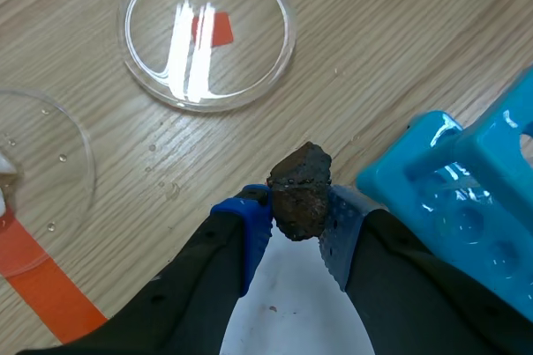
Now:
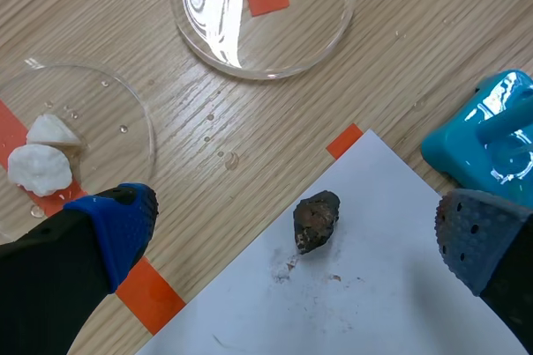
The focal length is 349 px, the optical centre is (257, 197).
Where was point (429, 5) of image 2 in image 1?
[366, 46]
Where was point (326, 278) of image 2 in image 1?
[262, 309]
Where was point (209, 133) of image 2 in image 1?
[150, 163]
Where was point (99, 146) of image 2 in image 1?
[36, 175]
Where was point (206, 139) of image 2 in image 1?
[147, 170]
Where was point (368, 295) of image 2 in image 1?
[303, 325]
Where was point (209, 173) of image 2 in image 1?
[149, 203]
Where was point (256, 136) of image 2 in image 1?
[197, 168]
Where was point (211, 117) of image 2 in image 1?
[153, 148]
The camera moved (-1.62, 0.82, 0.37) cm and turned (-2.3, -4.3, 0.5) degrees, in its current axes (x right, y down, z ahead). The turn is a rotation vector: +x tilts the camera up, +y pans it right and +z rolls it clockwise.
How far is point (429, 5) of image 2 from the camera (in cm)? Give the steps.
Match in image 1: (366, 46)
Lens distortion: small
Without the rotation = (366, 46) rotated by (2.3, 4.3, -0.5) degrees = (396, 24)
Disparity in x = 396 - 429 = -33 px
Pixels from centre = 396 - 257 = 139 px
Depth = (focal length * move right - pixels from centre * move ahead) / disparity = (349 * (-1.62) - 139 * 0.37) / (-33) = (-565.38 - 51.43) / (-33) = -616.81 / (-33) = 18.7 cm
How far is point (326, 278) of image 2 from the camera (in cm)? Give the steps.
Match in image 1: (262, 309)
Lens distortion: small
Without the rotation = (262, 309) rotated by (2.3, 4.3, -0.5) degrees = (289, 294)
Disparity in x = 289 - 326 = -37 px
Pixels from centre = 289 - 257 = 32 px
Depth = (focal length * move right - pixels from centre * move ahead) / disparity = (349 * (-1.62) - 32 * 0.37) / (-37) = (-565.38 - 11.84) / (-37) = -577.22 / (-37) = 15.6 cm
